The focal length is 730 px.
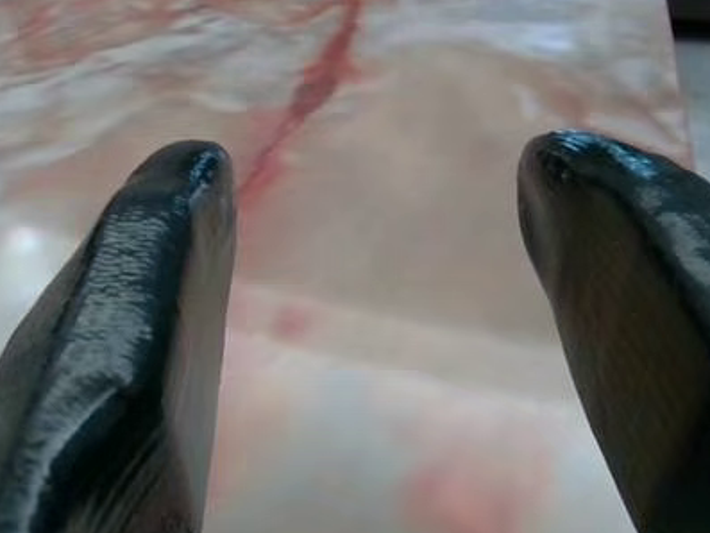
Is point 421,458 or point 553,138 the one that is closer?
point 553,138

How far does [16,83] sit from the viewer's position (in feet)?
1.002

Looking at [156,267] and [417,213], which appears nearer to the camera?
[156,267]

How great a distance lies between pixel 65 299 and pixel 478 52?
0.282m

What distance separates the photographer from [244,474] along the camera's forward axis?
0.516 feet

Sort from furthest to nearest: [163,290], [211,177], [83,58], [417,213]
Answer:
[83,58], [417,213], [211,177], [163,290]

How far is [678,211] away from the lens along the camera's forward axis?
0.071 metres

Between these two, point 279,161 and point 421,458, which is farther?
point 279,161

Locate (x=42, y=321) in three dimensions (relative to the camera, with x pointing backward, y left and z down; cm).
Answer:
(-6.0, 2.7, 0.5)

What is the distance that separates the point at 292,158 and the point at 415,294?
8.0 centimetres

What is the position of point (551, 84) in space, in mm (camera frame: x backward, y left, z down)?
(-289, -77, -72)

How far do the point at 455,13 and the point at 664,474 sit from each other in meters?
0.312

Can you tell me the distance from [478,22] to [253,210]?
0.172 metres

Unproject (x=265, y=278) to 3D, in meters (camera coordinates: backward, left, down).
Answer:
(-0.205, 0.026, 0.003)

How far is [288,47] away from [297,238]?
14.0 centimetres

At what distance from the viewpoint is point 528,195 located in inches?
3.91

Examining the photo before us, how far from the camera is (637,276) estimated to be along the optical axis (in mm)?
71

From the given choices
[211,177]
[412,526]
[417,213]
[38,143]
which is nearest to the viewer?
[211,177]

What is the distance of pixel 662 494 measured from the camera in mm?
72

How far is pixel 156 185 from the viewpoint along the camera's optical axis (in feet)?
0.243

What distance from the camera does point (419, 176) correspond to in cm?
24.2

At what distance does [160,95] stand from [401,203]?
12.3cm

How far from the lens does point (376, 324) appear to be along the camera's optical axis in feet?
0.624
